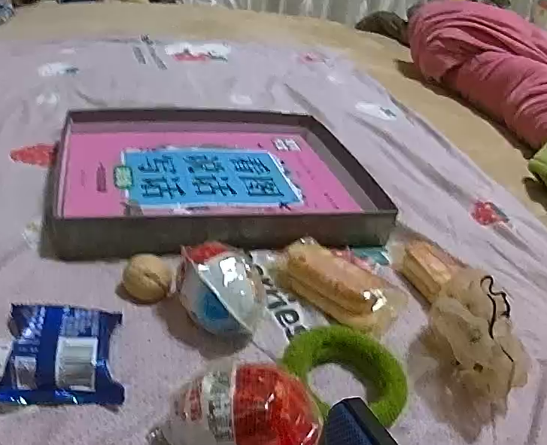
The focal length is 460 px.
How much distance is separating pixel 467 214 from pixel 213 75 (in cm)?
45.8

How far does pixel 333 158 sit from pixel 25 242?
354mm

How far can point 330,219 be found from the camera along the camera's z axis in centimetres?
40.2

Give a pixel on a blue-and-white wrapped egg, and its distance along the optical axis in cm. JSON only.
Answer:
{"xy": [217, 288], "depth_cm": 27.5}

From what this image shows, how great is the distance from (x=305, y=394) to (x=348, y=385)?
0.07 metres

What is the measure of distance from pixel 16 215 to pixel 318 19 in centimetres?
165.9

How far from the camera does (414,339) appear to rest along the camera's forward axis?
315 mm

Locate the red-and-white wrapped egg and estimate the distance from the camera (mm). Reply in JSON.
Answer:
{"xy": [238, 412], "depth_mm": 191}

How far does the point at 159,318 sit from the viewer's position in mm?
295

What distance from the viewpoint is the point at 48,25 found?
110.8 centimetres

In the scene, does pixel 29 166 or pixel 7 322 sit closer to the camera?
pixel 7 322

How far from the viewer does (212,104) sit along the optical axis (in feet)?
2.06

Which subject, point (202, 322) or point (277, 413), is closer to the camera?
point (277, 413)

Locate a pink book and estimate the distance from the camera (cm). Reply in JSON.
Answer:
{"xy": [203, 181], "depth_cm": 46.1}

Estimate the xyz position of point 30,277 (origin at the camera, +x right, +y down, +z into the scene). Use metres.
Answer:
(-0.172, 0.038, 0.297)

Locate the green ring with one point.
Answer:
(351, 365)

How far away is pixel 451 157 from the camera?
26.05 inches

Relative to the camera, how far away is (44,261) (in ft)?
1.04

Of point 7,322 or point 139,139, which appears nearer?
point 7,322

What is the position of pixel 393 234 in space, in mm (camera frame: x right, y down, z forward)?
(120, 10, 449)

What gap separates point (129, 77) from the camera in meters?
0.69

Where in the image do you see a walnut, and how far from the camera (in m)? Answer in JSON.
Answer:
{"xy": [146, 276], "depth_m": 0.310}
